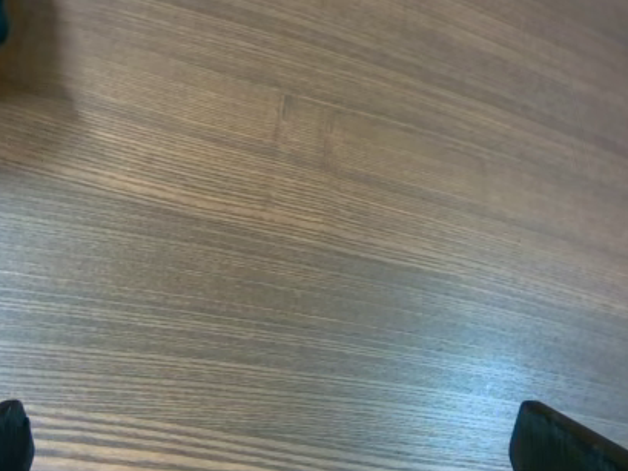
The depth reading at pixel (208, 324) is 28.0 cm.
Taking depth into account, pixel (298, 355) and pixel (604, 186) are 32.2 cm apart.
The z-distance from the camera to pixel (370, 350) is 31.8 cm.
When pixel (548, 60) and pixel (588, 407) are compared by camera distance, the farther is pixel (548, 60).
